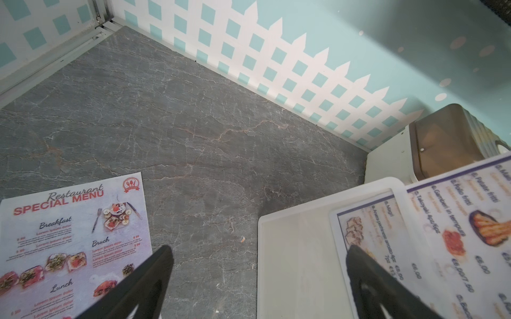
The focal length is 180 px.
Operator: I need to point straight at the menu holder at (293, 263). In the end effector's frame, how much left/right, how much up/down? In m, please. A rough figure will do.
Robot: right by 0.05 m; down by 0.14 m
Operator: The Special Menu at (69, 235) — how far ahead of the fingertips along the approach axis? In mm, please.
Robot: 91 mm
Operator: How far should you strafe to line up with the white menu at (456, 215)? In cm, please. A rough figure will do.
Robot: right by 16 cm
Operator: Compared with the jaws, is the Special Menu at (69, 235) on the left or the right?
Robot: left
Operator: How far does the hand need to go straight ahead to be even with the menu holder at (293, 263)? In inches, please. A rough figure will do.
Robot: 3 in
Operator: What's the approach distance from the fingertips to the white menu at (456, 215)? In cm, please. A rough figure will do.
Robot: 4 cm
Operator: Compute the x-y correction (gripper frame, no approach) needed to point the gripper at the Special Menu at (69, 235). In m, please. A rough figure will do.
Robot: left by 0.23 m; down by 0.09 m
